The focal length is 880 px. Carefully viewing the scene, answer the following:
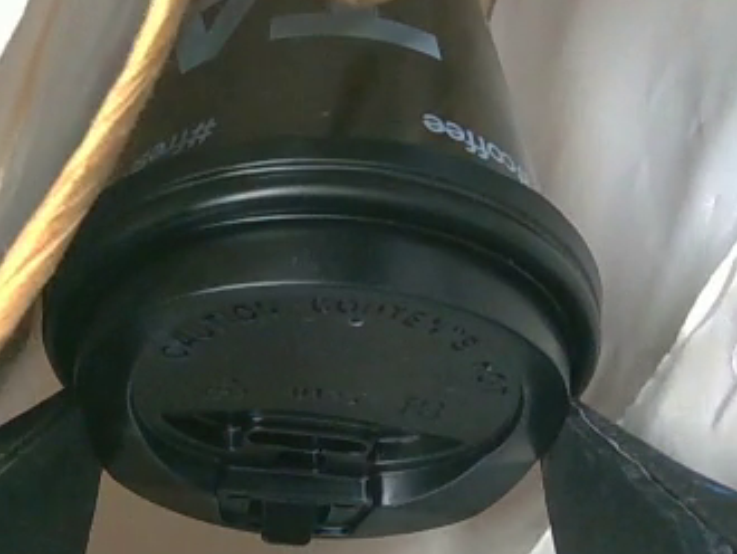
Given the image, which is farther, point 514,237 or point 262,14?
point 262,14

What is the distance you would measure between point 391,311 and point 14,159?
0.161 feet

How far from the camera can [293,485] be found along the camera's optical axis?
0.148 meters

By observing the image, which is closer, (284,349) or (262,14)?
(284,349)

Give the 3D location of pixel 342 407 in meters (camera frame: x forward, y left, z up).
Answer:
(0.132, 0.004, -0.020)

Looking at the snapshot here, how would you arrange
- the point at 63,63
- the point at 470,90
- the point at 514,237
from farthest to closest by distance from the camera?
the point at 470,90 > the point at 514,237 > the point at 63,63

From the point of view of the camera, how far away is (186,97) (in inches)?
5.32

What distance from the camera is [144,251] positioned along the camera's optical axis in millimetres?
114

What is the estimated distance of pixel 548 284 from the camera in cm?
12.3

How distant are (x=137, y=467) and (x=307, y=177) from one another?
0.204 feet

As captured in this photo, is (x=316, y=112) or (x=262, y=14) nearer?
(x=316, y=112)

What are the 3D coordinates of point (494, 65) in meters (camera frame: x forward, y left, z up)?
(0.166, -0.023, 0.039)

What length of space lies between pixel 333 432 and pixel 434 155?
0.162ft

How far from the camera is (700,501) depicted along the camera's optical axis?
0.318 ft

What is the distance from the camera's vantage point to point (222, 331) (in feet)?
0.379

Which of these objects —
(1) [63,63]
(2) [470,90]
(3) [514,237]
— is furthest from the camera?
(2) [470,90]

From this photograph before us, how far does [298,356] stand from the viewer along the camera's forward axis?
121mm

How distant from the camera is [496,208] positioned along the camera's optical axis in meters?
0.117

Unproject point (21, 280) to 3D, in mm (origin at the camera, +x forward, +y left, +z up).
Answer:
(97, 39, 0)

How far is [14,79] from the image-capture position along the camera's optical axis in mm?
90

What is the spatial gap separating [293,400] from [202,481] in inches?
1.08

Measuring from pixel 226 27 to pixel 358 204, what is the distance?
0.172 feet

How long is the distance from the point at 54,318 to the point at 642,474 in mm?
81
